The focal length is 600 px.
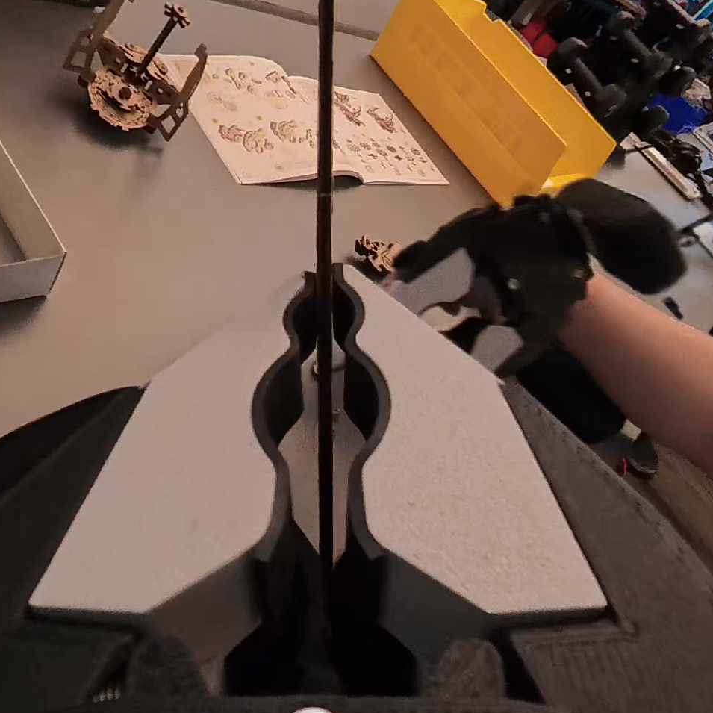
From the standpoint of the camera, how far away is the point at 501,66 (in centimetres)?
84.9

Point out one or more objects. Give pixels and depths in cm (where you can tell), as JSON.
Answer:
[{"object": "yellow bin", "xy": [483, 92], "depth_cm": 67.3}, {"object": "partly built wooden assembly", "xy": [132, 85], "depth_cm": 38.3}, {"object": "open instruction booklet", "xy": [304, 128]}]

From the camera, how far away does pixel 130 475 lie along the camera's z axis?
3.15 inches

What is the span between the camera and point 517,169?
682mm

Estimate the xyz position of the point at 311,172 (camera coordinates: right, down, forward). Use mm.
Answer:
(-39, -155, 483)

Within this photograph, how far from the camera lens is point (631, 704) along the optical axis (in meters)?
0.06

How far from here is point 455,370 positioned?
0.10 m

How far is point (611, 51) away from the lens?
1.22 meters

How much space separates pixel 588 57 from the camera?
125.4cm

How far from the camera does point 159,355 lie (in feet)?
1.02
